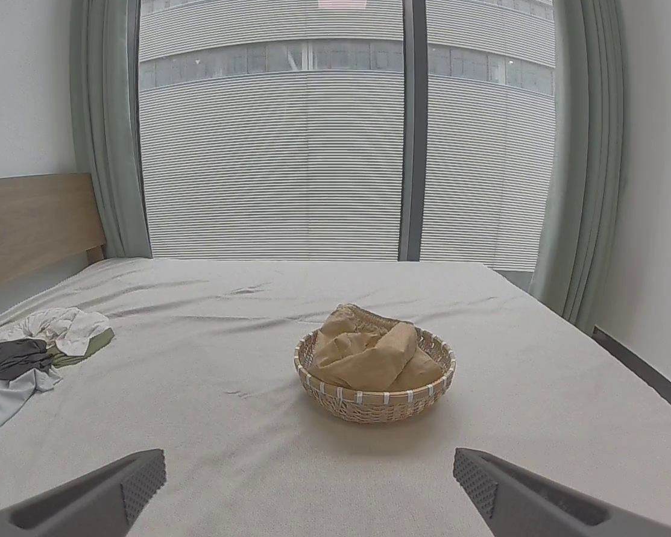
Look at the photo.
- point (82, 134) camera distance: 1.25 m
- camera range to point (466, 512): 0.29 m
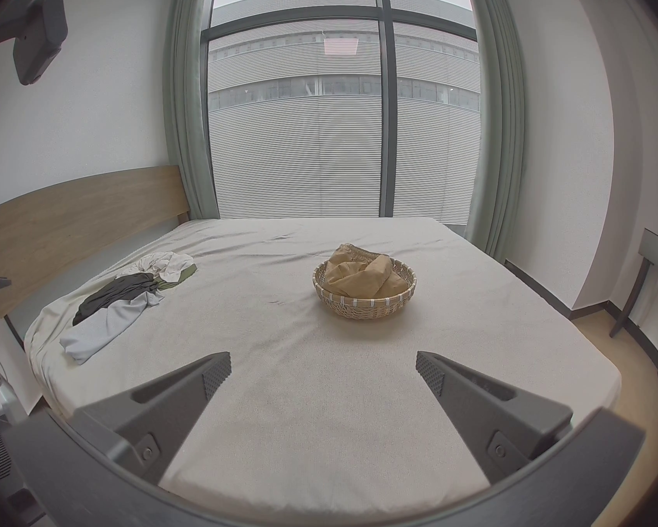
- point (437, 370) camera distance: 0.08 m
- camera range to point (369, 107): 1.22 m
